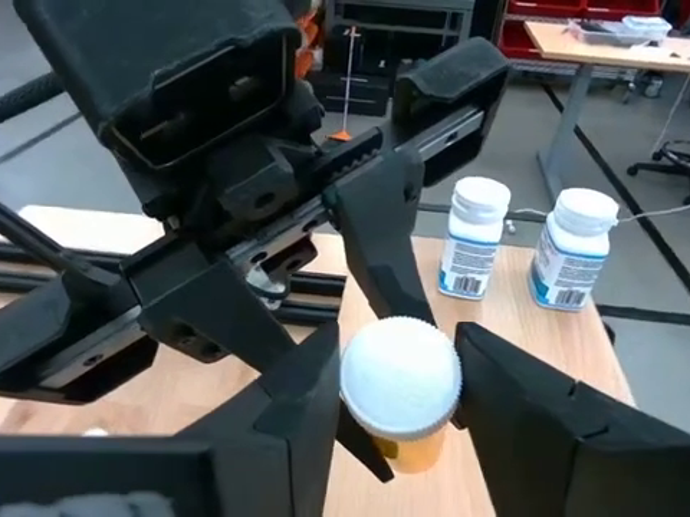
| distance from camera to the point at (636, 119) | 3530 millimeters |
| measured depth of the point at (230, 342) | 131 millimeters |
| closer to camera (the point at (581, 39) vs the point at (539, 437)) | The point at (539, 437) |
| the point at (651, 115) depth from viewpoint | 3615 millimeters |
